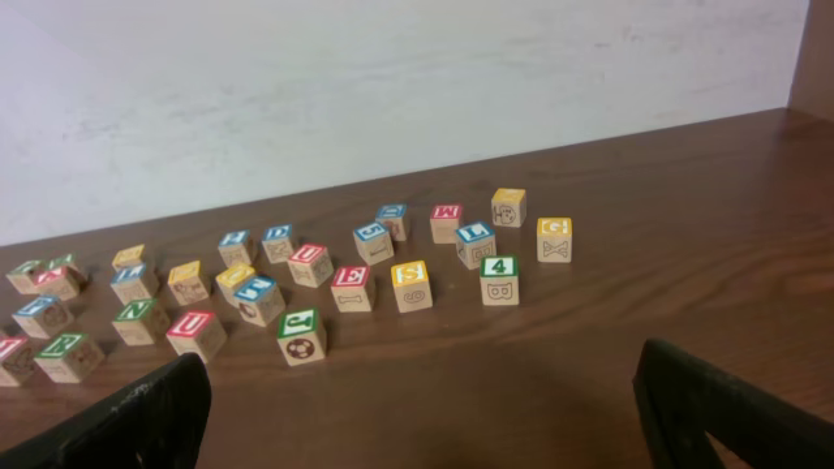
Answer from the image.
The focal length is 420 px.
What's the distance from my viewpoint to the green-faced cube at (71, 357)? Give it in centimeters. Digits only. 35
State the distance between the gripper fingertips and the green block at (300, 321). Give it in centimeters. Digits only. 26
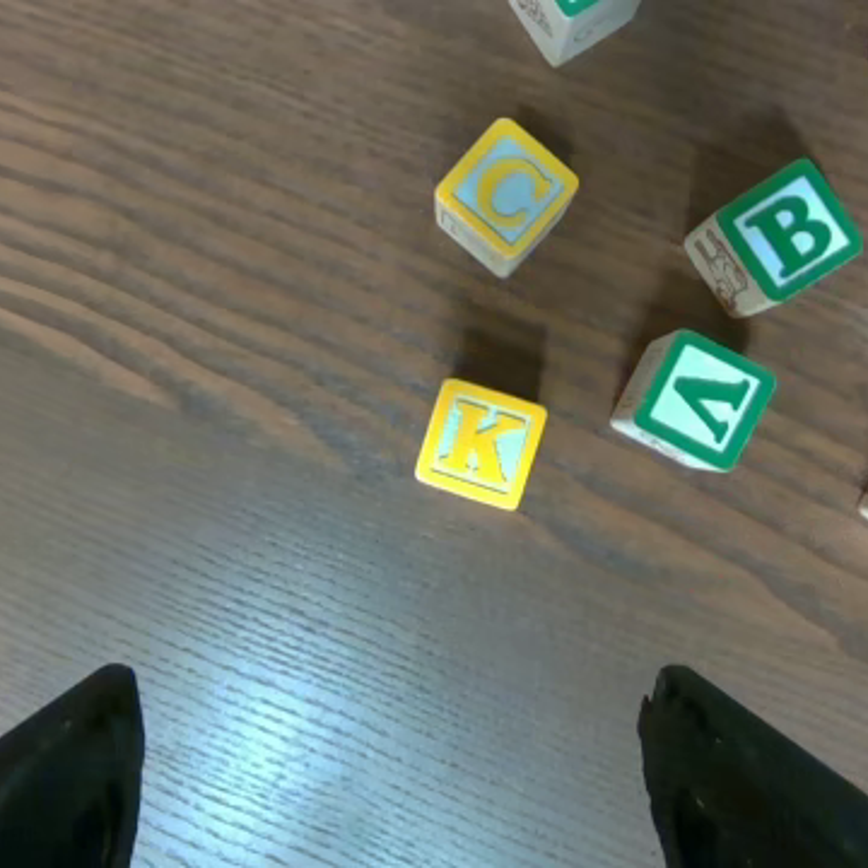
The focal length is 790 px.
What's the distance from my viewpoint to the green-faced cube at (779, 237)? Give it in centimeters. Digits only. 21
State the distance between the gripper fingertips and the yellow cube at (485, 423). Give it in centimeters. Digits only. 13
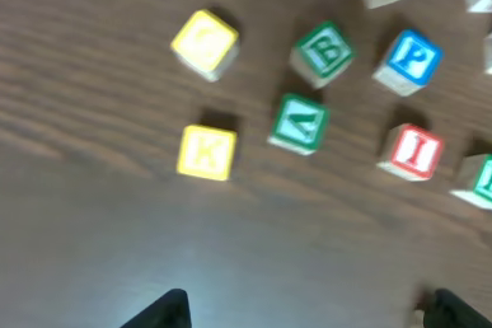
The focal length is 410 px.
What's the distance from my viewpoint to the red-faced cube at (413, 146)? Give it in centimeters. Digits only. 27
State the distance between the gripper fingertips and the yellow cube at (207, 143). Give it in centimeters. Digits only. 18
